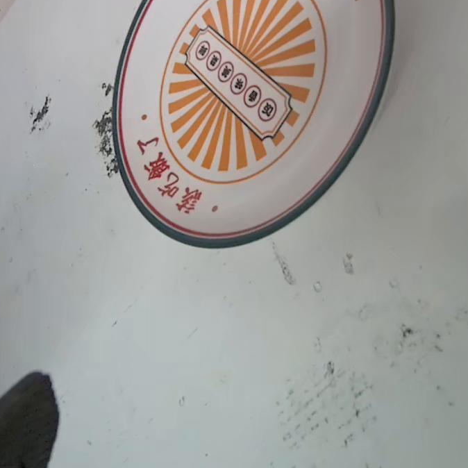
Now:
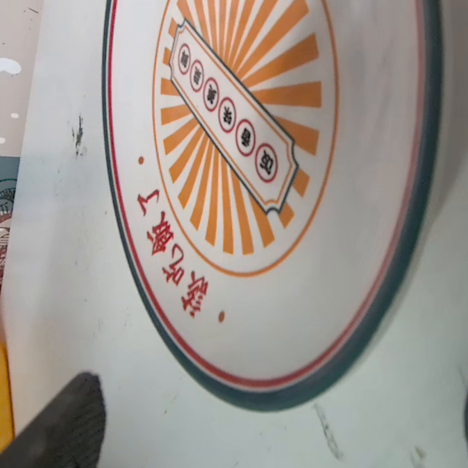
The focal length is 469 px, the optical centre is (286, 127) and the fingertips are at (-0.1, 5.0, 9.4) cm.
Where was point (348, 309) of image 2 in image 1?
[318, 177]
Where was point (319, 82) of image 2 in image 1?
[313, 64]
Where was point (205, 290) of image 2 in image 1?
[199, 197]
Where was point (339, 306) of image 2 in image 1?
[317, 172]
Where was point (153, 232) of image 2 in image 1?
[149, 166]
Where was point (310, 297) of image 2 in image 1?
[292, 179]
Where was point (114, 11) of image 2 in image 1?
[145, 11]
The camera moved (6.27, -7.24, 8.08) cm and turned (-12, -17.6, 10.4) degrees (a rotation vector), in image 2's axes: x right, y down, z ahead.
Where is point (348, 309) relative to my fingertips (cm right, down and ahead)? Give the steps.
Same point in image 1: (318, 177)
Lens distortion: small
With the camera's turn undone = (318, 177) rotated by (12, 17.6, -10.4) degrees = (471, 57)
Disparity in y = 57 − 309 = -252 px
Pixels from centre = 57 − 127 = -70 px
Depth = (focal length × move down − pixels from centre × move ahead) ÷ disparity = (469 × (-7.24) − (-70) × 8.08) ÷ (-252) = (-3395.56 − (-565.6)) ÷ (-252) = -2829.96 ÷ (-252) = 11.2 cm
Right of the camera ≈ 1.5 cm
Down from the camera ≈ 4.1 cm
Offset = (right, down, depth) − fingertips = (1.5, 4.1, 11.2) − (-0.1, 5.0, 9.4) = (1.6, -0.9, 1.8) cm
Between the fingers? no
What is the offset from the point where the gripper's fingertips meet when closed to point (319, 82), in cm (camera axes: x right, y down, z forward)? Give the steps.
Same point in image 1: (313, 64)
Lens distortion: small
With the camera's turn undone = (313, 64) rotated by (12, 17.6, -10.4) degrees = (447, -67)
Disparity in y = -67 − 82 = -149 px
Pixels from centre = -67 − 127 = -194 px
Depth = (focal length × move down − pixels from centre × move ahead) ÷ disparity = (469 × (-7.24) − (-194) × 8.08) ÷ (-149) = (-3395.56 − (-1567.52)) ÷ (-149) = -1828.04 ÷ (-149) = 12.3 cm
Right of the camera = (x − centre x) × depth ÷ focal length = (319 − 286) × 12.3 ÷ 469 = 0.9 cm
Down from the camera = (y − centre y) × depth ÷ focal length = (82 − 127) × 12.3 ÷ 469 = -1.2 cm
Offset = (right, down, depth) − fingertips = (0.9, -1.2, 12.3) − (-0.1, 5.0, 9.4) = (1.0, -6.2, 2.9) cm
Between the fingers? no
